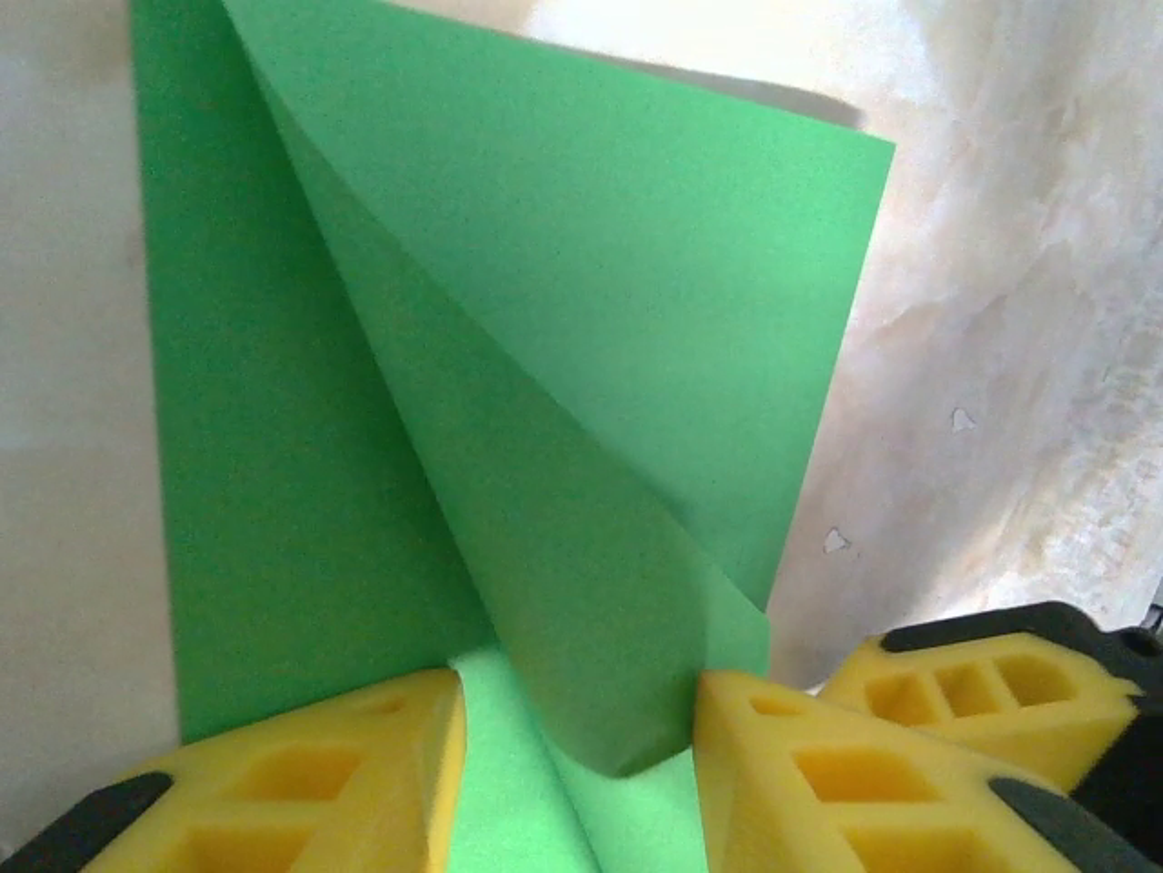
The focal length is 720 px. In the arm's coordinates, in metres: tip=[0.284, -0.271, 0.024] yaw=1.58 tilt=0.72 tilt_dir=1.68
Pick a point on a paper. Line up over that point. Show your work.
Paper: pixel (600, 273)
Going straight down, the gripper lands at: (575, 703)
Offset right in the image ≈ 0.009 m
Offset up in the image ≈ 0.054 m
Image right, in the arm's axes = (cos(yaw), sin(yaw)) = (cos(1.58), sin(1.58)) = (-0.009, 1.000)
Image up, in the arm's axes = (-sin(yaw), cos(yaw)) = (-1.000, -0.009)
Move = offset right × image right + offset up × image up = 0.009 × (-0.009, 1.000) + 0.054 × (-1.000, -0.009) = (-0.054, 0.009) m
Goal = tip + move = (0.284, -0.271) + (-0.054, 0.009) = (0.230, -0.262) m
Distance to move = √((-0.054)² + 0.009²) = 0.055 m
Lined up already (within 0.02 m)? 0.055 ≥ 0.02, so no
